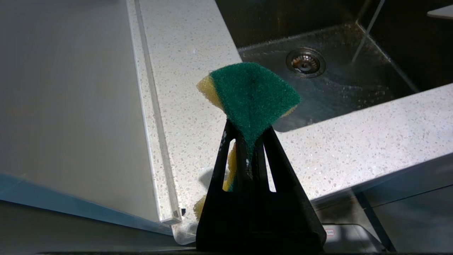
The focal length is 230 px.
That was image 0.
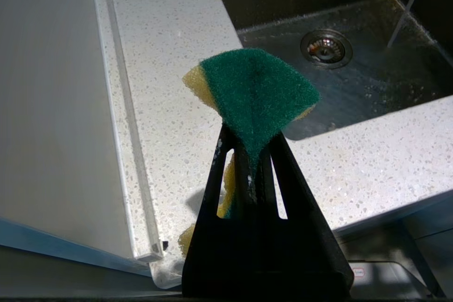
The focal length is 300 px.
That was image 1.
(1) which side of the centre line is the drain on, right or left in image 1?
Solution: Right.
